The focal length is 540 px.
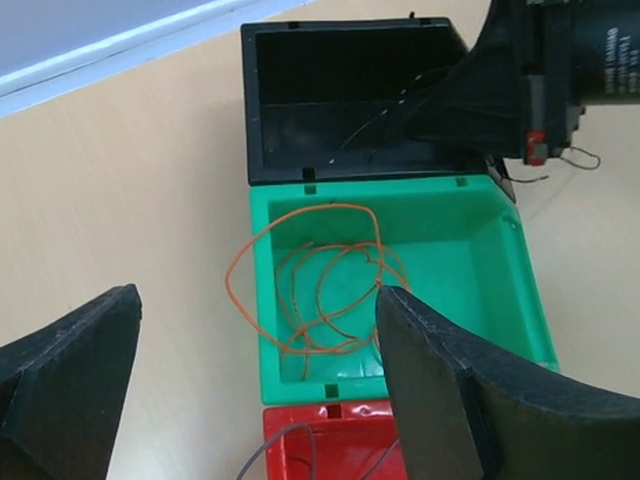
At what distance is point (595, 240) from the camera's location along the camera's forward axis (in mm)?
398

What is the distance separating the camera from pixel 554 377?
86 mm

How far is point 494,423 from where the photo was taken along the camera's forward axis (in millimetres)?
75

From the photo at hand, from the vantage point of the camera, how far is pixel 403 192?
310 mm

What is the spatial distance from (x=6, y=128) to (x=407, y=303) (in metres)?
0.37

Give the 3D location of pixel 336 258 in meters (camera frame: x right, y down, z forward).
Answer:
(0.010, 0.012, 0.365)

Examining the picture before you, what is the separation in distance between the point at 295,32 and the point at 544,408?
320 millimetres

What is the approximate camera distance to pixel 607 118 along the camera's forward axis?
441 mm

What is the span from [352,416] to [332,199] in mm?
116

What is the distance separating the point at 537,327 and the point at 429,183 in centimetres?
10.5

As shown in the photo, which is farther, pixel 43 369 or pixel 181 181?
pixel 181 181

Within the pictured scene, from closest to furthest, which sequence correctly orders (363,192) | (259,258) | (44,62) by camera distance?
(259,258) → (363,192) → (44,62)

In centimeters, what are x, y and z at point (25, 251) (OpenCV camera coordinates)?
(-20.0, 0.8, 34.8)

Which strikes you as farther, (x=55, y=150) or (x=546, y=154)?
(x=55, y=150)

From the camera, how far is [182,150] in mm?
390

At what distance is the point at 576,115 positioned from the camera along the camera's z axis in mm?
271

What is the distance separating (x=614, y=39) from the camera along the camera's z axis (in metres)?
0.24

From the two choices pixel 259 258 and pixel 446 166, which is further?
pixel 446 166

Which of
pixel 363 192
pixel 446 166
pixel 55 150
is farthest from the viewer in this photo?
pixel 55 150

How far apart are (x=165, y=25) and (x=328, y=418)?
0.34 meters

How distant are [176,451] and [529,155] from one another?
0.26 metres

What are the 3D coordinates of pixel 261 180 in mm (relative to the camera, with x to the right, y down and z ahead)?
(-33, -33, 298)

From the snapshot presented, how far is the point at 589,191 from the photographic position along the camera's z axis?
414mm
